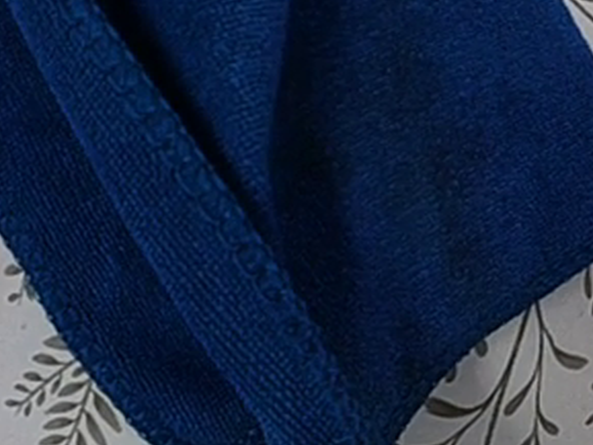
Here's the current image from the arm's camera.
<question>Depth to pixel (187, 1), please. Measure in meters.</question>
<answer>0.129</answer>
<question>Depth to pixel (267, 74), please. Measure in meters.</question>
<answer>0.133</answer>
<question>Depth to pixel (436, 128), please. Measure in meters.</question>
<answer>0.147</answer>
